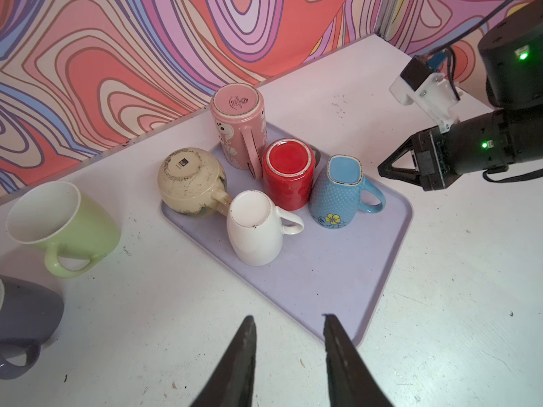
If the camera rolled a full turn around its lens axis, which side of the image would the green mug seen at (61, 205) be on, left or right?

left

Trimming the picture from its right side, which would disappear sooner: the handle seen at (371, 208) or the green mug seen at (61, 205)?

the handle

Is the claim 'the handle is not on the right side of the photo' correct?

no

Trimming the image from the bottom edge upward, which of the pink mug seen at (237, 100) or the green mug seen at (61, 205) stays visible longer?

the pink mug

